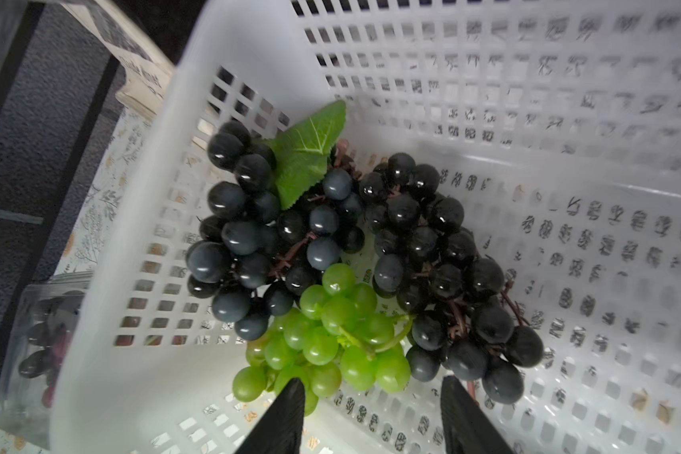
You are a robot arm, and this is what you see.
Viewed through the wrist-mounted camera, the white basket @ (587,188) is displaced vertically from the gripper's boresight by 4.5 cm up.
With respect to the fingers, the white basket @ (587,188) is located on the right.
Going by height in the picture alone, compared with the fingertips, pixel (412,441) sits lower.
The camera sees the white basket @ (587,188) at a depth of 14.9 cm.
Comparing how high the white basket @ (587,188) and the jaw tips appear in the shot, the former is higher.
